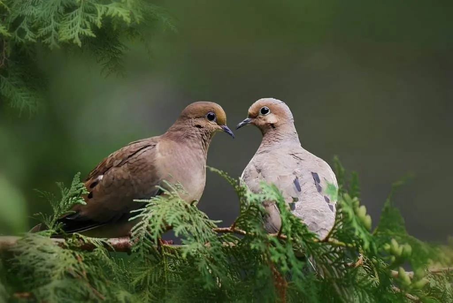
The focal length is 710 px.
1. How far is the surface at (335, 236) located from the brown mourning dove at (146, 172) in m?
0.182 m
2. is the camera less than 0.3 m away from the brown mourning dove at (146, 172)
No
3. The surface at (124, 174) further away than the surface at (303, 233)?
Yes
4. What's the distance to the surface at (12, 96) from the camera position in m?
0.727 m
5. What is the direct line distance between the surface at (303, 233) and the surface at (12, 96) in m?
0.378 m
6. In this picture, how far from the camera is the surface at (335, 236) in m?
0.491 m
